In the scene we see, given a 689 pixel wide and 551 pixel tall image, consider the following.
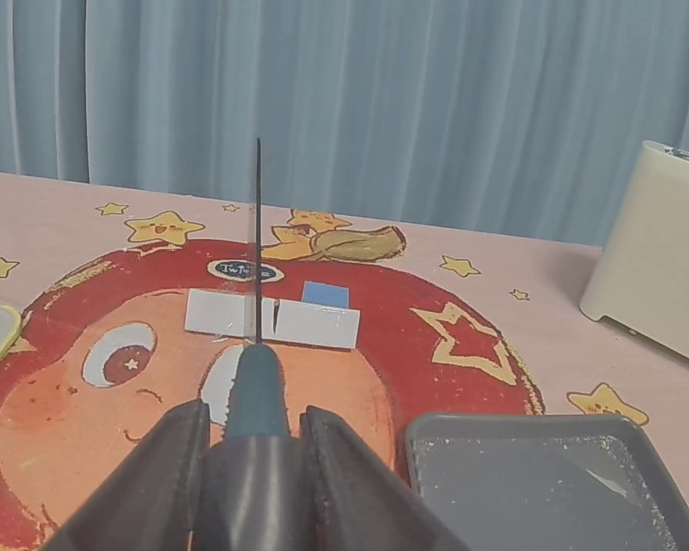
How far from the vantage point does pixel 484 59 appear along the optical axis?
2.735 feet

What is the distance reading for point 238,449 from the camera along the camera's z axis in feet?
0.240

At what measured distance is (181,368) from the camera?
230mm

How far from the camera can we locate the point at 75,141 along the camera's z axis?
865mm

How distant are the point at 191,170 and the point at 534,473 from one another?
0.966 m

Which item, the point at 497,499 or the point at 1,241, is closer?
the point at 497,499

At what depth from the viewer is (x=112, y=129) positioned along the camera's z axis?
2.757 ft

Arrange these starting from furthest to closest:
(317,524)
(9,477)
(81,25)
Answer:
(81,25)
(9,477)
(317,524)

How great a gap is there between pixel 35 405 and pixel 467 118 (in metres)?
0.974

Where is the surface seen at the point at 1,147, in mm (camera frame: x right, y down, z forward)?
(-1017, -354, 871)

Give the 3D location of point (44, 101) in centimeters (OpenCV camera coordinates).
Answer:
(-79.1, -45.1, 80.3)

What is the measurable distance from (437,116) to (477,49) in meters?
0.185

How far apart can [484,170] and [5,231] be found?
0.955 metres

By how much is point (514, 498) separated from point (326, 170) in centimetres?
84.1

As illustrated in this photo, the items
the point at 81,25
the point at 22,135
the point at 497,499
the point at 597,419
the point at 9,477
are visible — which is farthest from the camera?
the point at 22,135

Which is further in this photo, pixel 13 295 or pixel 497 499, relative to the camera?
pixel 13 295

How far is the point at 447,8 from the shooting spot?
761 millimetres

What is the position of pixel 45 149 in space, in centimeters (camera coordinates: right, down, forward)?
(-83.2, -33.6, 88.1)

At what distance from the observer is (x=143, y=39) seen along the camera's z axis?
0.764 m

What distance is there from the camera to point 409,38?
0.796 metres

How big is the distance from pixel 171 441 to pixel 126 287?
9.92 inches

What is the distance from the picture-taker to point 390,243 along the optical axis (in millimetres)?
432

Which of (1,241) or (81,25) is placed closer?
(1,241)
